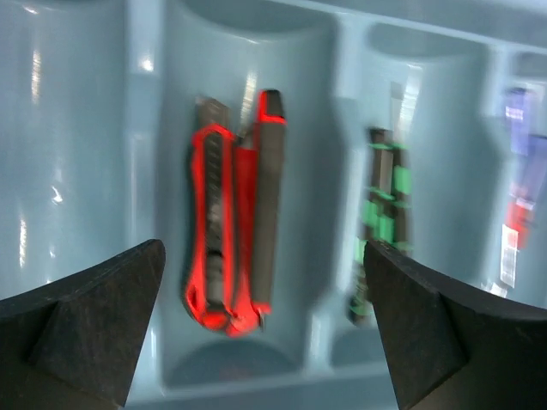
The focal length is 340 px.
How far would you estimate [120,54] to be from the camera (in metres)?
0.208

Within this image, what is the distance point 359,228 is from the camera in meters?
0.215

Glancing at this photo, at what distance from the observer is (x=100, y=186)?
220mm

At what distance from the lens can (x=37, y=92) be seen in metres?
0.203

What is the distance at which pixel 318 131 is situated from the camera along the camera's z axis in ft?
0.789

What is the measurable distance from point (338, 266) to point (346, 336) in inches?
4.40

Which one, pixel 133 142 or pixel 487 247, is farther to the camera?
pixel 487 247

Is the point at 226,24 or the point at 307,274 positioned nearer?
the point at 226,24

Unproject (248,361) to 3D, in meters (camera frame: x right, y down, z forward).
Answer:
(-0.019, 0.120, 0.256)

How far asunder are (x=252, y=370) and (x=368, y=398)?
86 millimetres

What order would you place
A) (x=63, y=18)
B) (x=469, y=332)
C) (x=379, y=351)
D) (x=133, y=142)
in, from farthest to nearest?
(x=379, y=351) > (x=63, y=18) > (x=133, y=142) > (x=469, y=332)

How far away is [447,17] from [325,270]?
176 mm

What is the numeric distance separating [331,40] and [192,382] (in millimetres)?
245

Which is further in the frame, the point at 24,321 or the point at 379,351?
the point at 379,351

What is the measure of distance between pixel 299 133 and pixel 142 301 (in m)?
0.166

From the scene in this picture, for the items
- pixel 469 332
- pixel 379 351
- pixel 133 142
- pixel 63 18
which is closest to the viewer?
pixel 469 332

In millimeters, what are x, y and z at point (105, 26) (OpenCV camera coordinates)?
(-103, -109, 205)

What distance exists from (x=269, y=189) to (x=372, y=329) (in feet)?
0.588

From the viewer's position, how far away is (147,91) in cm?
17.8

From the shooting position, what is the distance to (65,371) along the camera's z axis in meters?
0.082

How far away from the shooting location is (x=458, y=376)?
0.237 feet

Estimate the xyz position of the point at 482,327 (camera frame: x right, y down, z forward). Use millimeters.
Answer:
(40, 24, 63)

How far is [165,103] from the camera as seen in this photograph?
0.193 m
